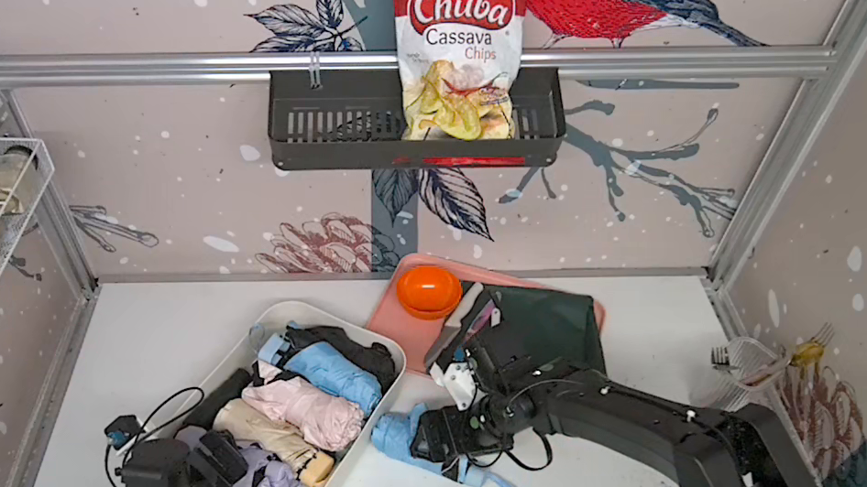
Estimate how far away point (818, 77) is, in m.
0.95
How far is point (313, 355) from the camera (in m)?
0.97
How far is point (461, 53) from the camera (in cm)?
84.2
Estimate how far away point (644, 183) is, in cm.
116.0
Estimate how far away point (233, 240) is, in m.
1.23
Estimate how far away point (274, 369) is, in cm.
96.9
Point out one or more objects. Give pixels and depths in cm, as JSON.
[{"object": "cream plastic storage box", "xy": [285, 311], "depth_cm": 108.3}, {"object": "pink folded umbrella", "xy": [330, 422], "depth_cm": 90.2}, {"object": "orange plastic bowl", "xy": [424, 292], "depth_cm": 115.1}, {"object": "dark green cloth", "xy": [559, 332], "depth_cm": 113.3}, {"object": "Chuba cassava chips bag", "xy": [461, 17], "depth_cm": 82.9}, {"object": "pink plastic tray", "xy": [406, 332], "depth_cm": 115.2}]
